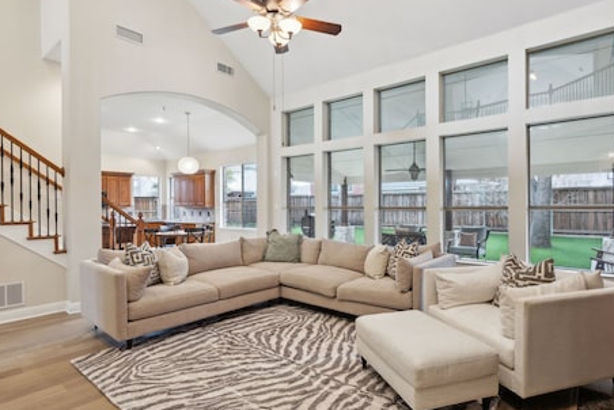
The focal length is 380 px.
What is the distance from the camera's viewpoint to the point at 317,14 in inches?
209

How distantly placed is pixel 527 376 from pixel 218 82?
5.98 meters

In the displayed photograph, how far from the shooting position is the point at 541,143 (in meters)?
4.30

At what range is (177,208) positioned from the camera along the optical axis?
38.2ft

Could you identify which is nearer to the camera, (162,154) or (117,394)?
(117,394)

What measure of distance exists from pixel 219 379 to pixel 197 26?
5419 millimetres

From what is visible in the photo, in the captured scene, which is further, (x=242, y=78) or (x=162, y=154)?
(x=162, y=154)

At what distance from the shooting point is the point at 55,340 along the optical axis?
3.80 m

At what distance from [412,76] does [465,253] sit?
2590mm

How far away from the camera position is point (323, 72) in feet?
20.6

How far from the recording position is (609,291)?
235 cm

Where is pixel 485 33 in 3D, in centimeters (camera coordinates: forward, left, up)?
(454, -220, 211)

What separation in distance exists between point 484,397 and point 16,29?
7143 millimetres

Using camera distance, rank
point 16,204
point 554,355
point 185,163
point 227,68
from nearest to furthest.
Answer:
1. point 554,355
2. point 16,204
3. point 227,68
4. point 185,163

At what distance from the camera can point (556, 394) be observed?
2523 millimetres

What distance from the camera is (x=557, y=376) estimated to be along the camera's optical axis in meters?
2.25

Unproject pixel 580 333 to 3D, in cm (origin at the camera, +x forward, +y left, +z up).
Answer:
(229, -174, -81)

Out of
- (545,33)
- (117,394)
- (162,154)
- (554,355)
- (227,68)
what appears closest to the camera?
(554,355)

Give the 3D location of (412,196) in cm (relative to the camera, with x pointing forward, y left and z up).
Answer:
(555, -158, 13)

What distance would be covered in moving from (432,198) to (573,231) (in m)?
1.69

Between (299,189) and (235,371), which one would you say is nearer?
(235,371)

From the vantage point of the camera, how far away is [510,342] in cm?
236

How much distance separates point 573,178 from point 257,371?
391cm
